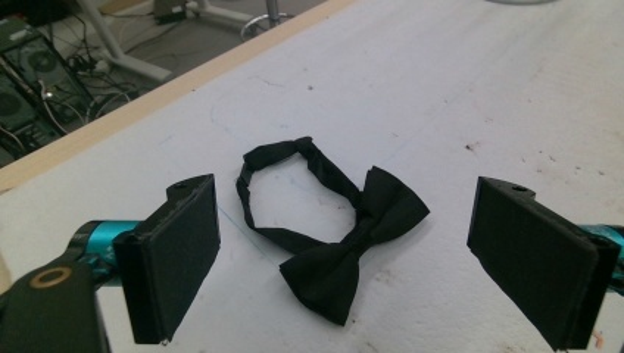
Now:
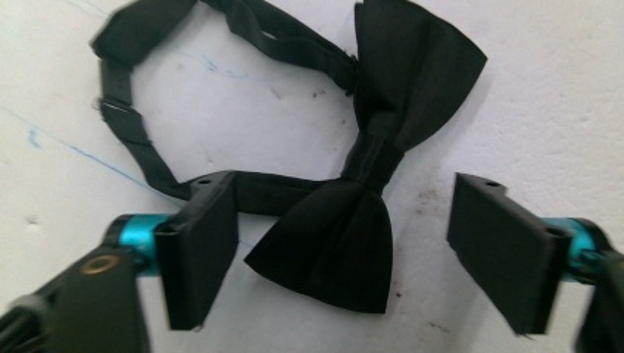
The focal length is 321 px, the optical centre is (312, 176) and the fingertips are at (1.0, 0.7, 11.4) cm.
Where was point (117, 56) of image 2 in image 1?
[251, 163]
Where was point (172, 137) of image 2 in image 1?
[261, 207]
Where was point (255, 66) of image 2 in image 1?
[313, 186]
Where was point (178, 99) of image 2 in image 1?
[271, 191]
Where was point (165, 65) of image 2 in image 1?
[269, 174]
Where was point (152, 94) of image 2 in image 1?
[259, 185]
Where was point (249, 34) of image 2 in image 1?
[316, 171]
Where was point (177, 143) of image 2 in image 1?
[262, 210]
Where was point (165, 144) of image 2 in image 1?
[256, 209]
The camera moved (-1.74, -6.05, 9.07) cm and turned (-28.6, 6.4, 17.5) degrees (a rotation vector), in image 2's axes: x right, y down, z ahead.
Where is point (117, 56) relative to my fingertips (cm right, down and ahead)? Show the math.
Match in image 1: (251, 163)
Lens distortion: small
Corrected for the turn = (251, 163) rotated by (28.6, -6.4, -17.5) degrees = (172, 14)
Parallax in x = 172 - 117 = 55 px
Pixels from centre = 172 - 312 = -140 px
Depth = (focal length · move right - pixels from centre · move ahead) / parallax = (321 · (-1.74) - (-140) · 9.07) / 55 = (-558.54 - (-1269.8)) / 55 = 711.26 / 55 = 12.9 cm
Right of the camera ≈ -8.0 cm
Down from the camera ≈ -4.9 cm
Offset = (right, down, depth) - fingertips = (-8.0, -4.9, 12.9) - (1.0, 0.7, 11.4) = (-9.0, -5.6, 1.5) cm
Between the fingers? no
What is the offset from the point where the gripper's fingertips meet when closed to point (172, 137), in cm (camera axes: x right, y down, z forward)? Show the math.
Match in image 1: (261, 207)
Lens distortion: small
Corrected for the turn = (261, 207) rotated by (28.6, -6.4, -17.5) degrees = (205, 63)
Parallax in y = 63 - 137 = -74 px
Pixels from centre = 63 - 176 = -113 px
Depth = (focal length · move down - pixels from centre · move ahead) / parallax = (321 · (-6.05) - (-113) · 9.07) / (-74) = (-1942.05 - (-1024.91)) / (-74) = -917.14 / (-74) = 12.4 cm
Right of the camera = (x - centre x) · depth / focal length = (172 - 312) · 12.4 / 321 = -5.4 cm
Down from the camera = (y - centre y) · depth / focal length = (137 - 176) · 12.4 / 321 = -1.5 cm
Offset = (right, down, depth) - fingertips = (-5.4, -1.5, 12.4) - (1.0, 0.7, 11.4) = (-6.4, -2.2, 1.0) cm
Between the fingers? no
